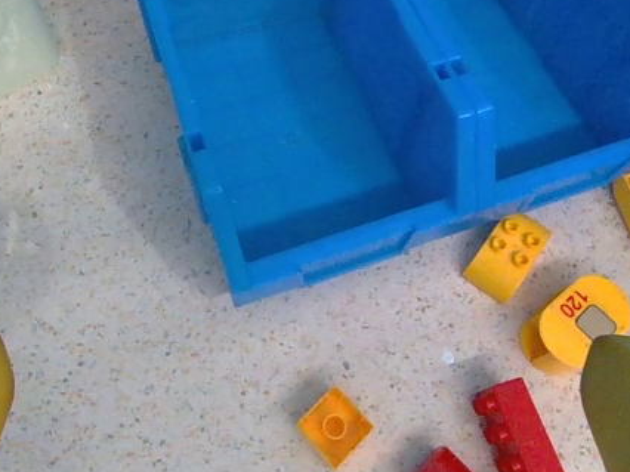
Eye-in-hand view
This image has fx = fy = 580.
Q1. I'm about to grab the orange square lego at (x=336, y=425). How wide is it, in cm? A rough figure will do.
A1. It's about 3 centimetres across.

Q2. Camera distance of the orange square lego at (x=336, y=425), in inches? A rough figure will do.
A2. Roughly 13 inches.

